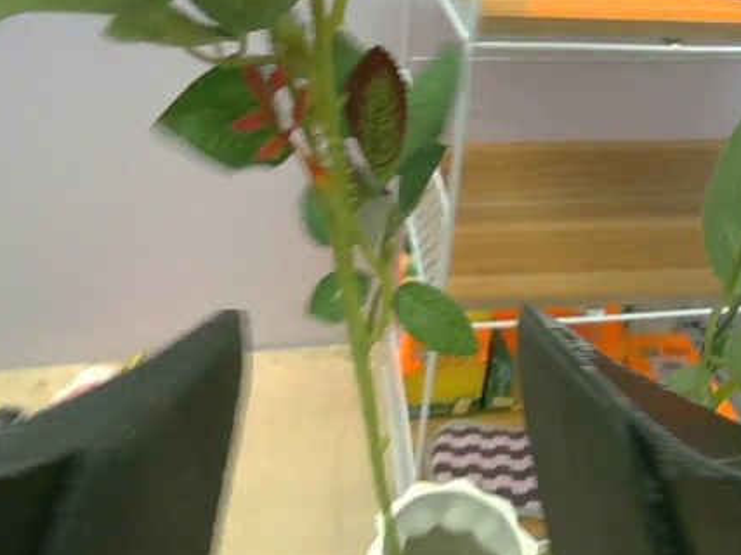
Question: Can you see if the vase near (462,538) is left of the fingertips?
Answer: no

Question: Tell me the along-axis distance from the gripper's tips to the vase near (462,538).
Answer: 1.4cm.

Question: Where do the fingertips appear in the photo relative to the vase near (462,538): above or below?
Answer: Above.

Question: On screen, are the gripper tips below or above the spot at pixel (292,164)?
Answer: Below.

